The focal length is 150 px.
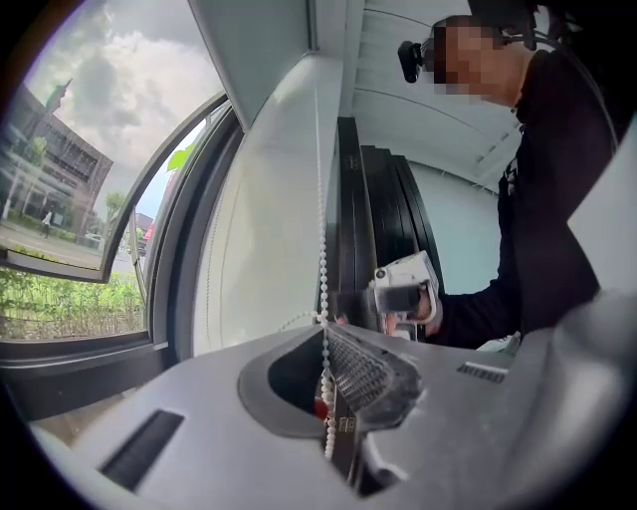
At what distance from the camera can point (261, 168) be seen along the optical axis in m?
0.30

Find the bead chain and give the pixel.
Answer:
[321,220]

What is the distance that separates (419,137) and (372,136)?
0.54 meters

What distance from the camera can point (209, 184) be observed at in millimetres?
262

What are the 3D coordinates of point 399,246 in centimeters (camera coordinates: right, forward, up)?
(24.2, 42.7, 2.0)

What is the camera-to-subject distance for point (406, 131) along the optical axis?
48.43 inches

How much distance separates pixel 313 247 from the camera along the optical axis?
0.26 metres

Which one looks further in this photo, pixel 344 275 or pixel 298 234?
pixel 344 275

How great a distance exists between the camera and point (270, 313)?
0.24m

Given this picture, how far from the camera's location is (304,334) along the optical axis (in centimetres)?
8.8

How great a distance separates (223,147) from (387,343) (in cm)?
45.6

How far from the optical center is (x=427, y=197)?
1.47 metres

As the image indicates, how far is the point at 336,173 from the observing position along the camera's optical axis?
0.37 meters

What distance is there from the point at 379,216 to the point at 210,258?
0.46 m

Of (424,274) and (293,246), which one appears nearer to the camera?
(424,274)

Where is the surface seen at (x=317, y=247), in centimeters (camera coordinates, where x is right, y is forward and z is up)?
(-0.6, 25.7, 1.0)

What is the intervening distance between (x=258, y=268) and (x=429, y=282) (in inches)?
10.61

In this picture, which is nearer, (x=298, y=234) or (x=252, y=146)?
(x=298, y=234)
